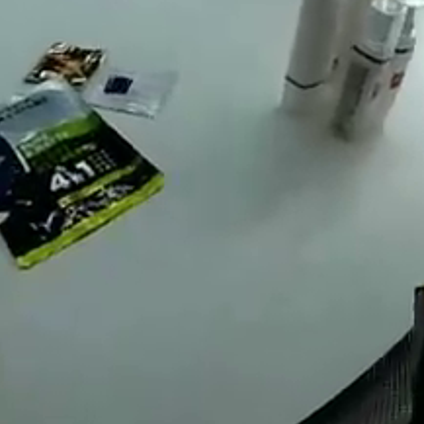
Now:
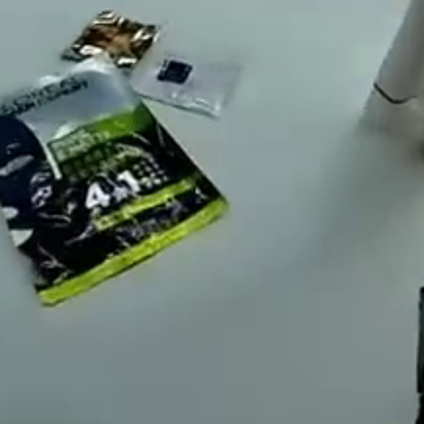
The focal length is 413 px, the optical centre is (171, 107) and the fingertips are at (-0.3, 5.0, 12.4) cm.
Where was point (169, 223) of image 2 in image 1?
[120, 197]
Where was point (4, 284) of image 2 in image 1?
out of view
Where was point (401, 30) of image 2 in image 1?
[299, 26]
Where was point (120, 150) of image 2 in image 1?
[77, 146]
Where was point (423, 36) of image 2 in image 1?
[317, 28]
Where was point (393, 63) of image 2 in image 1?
[297, 55]
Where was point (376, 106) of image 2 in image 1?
[289, 94]
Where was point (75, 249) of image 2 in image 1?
[44, 223]
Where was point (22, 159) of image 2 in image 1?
out of view
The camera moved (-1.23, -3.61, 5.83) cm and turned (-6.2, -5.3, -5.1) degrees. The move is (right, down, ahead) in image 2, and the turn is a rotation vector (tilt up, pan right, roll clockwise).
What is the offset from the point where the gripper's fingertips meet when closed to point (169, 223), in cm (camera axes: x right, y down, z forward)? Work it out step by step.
In image 1: (120, 197)
Lens distortion: small
With the camera's turn undone = (120, 197) rotated by (6.2, 5.3, 5.1) degrees = (153, 148)
Disparity in y = 148 − 223 = -75 px
Pixels from centre = 148 − 107 = 41 px
Depth = (focal length × move down − pixels from centre × move ahead) ÷ disparity = (413 × (-3.61) − 41 × 5.83) ÷ (-75) = (-1490.93 − 239.03) ÷ (-75) = -1729.96 ÷ (-75) = 23.1 cm
Right of the camera ≈ -0.2 cm
Down from the camera ≈ 6.7 cm
From the fingertips = (right, down, depth) − fingertips = (-0.2, 6.7, 23.1) − (-0.3, 5.0, 12.4) = (0.1, 1.7, 10.7) cm
Would closing now pinch that exact spot? no
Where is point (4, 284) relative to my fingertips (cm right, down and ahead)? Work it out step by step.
In image 1: out of view, so can't triangulate
Estimated depth ≈ 19.6 cm
Right of the camera ≈ -9.0 cm
Down from the camera ≈ 9.6 cm
From the fingertips = (right, down, depth) − fingertips = (-9.0, 9.6, 19.6) − (-0.3, 5.0, 12.4) = (-8.7, 4.6, 7.2) cm
Would closing now pinch that exact spot? no
